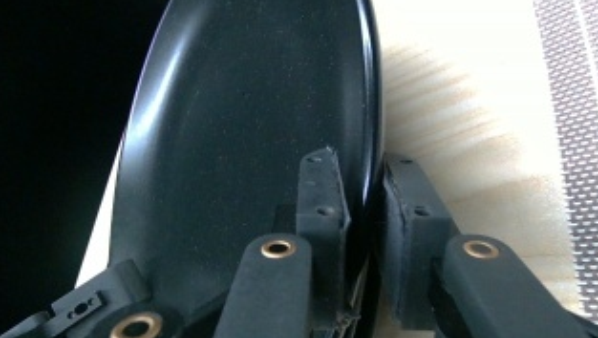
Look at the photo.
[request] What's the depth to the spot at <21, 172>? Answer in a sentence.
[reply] Relative to the camera, the spot at <21, 172> sits at a depth of 42.7 in.
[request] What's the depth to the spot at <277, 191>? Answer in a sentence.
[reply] Relative to the camera, the spot at <277, 191> sits at a depth of 6.5 in.
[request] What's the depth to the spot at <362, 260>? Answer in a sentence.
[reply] Relative to the camera, the spot at <362, 260> sits at a depth of 3.5 in.
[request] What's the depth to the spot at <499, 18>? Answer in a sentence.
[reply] Relative to the camera, the spot at <499, 18> sits at a depth of 5.8 in.
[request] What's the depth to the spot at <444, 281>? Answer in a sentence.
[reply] Relative to the camera, the spot at <444, 281> sits at a depth of 2.8 in.
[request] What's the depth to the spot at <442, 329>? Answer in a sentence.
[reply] Relative to the camera, the spot at <442, 329> sits at a depth of 2.9 in.
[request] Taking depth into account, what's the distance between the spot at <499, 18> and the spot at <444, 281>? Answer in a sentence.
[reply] Going straight from the spot at <499, 18> to the spot at <444, 281> covers 4.7 in.
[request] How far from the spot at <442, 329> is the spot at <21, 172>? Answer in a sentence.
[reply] Taking depth into account, the spot at <21, 172> and the spot at <442, 329> are 49.1 in apart.
